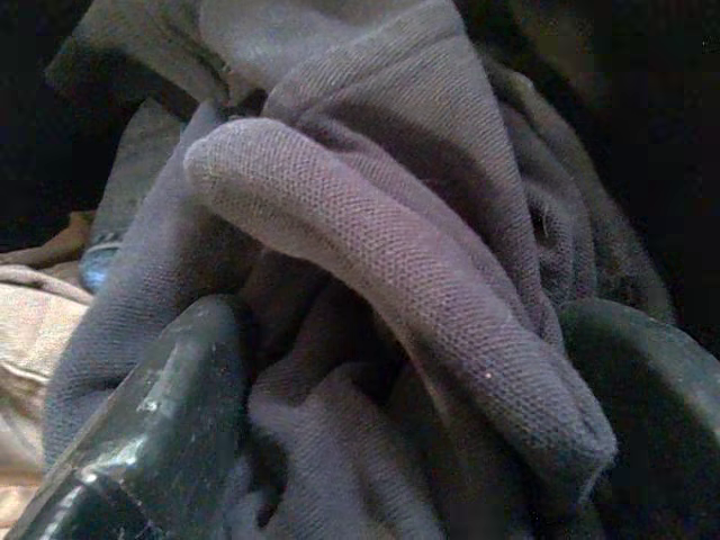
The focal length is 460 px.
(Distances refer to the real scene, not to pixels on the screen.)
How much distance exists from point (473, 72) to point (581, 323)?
49 mm

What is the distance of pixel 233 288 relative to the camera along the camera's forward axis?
97mm

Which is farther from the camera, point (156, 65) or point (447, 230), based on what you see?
point (156, 65)

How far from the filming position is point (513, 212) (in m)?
0.080

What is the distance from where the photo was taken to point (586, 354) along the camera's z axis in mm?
81

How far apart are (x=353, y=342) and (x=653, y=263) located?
72 mm

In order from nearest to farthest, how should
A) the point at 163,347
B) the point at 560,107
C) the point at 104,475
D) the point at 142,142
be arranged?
the point at 104,475 → the point at 163,347 → the point at 560,107 → the point at 142,142

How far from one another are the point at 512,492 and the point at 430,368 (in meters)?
0.020

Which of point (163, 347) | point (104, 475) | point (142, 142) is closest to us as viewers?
point (104, 475)

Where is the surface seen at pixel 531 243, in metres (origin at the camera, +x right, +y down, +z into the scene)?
(0.030, -0.005, 0.082)

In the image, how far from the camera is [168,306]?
0.092 metres

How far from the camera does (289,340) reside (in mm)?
93

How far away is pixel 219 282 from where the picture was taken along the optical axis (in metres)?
0.095

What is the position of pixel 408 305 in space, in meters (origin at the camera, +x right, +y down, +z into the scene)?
(0.006, 0.005, 0.059)

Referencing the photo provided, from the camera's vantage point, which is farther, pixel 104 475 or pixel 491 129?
pixel 491 129

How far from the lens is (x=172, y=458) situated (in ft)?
0.192

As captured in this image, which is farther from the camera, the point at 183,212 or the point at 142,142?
the point at 142,142

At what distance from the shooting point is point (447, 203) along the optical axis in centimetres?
8.3

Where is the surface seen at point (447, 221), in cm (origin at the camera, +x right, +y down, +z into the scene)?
(1.3, -0.8, 7.4)

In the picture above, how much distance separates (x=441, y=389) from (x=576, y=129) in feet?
0.261

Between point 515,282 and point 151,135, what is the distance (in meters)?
0.134

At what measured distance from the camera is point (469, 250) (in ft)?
0.235

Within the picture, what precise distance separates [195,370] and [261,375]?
2.1 centimetres
